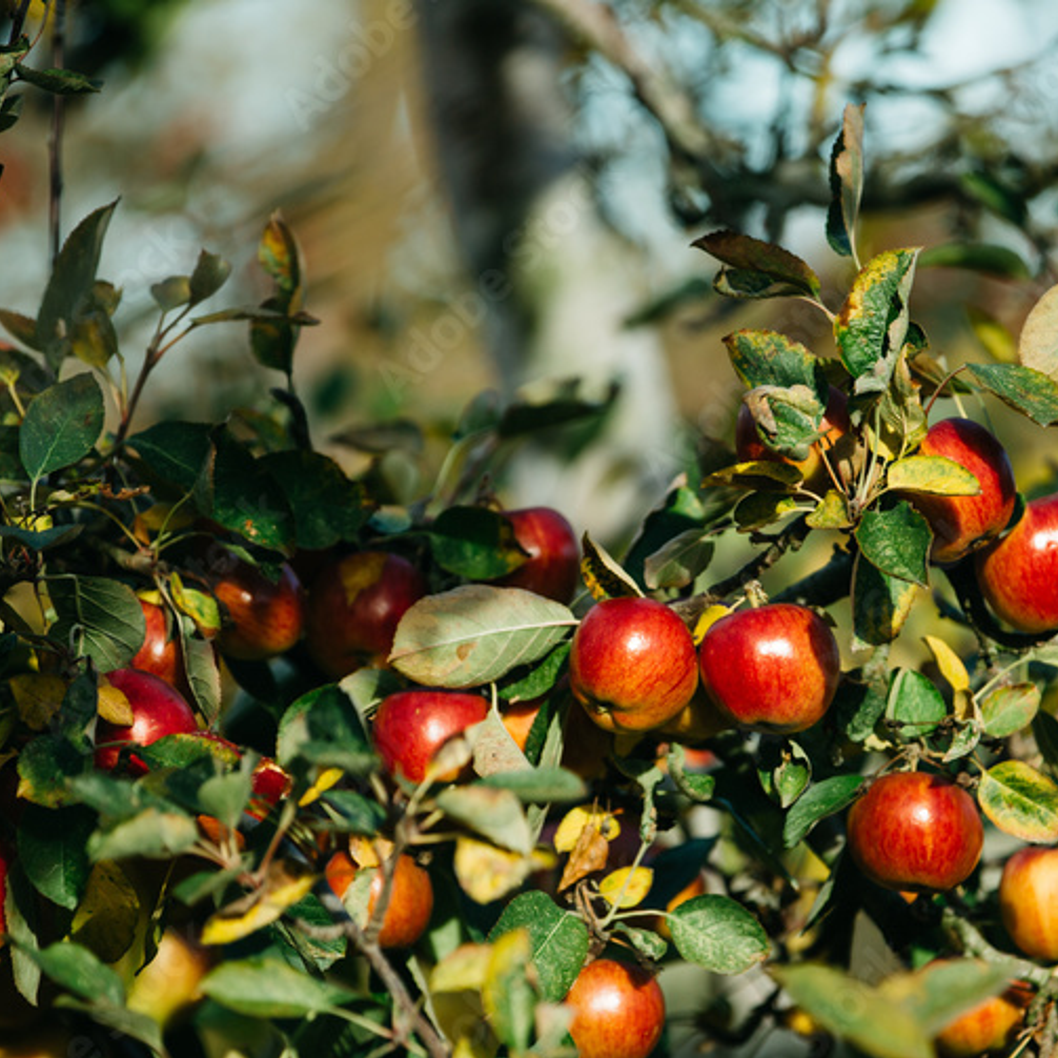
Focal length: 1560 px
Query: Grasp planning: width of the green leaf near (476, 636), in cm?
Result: About 4.8 cm across.
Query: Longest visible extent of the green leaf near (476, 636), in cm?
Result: It comes to about 9.1 cm.
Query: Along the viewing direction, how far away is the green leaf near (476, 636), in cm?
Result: It's roughly 75.7 cm from the lens.
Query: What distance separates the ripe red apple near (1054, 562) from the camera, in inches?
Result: Around 30.7 in.
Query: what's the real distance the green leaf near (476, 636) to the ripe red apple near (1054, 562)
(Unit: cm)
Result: Looks like 29.0 cm.
